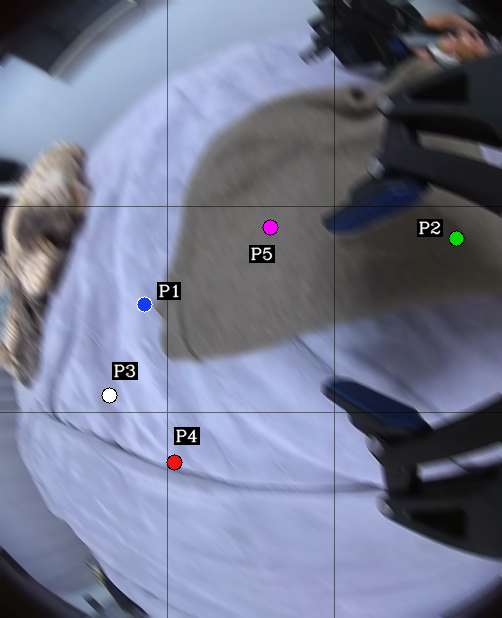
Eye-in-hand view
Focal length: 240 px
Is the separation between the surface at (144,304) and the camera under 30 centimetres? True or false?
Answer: True.
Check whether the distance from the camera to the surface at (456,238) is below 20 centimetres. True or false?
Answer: True.
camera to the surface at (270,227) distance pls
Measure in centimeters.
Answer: Somewhere near 18.8 centimetres.
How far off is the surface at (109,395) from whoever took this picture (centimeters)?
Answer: It's 27.2 centimetres away.
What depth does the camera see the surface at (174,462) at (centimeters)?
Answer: Around 22.5 centimetres.
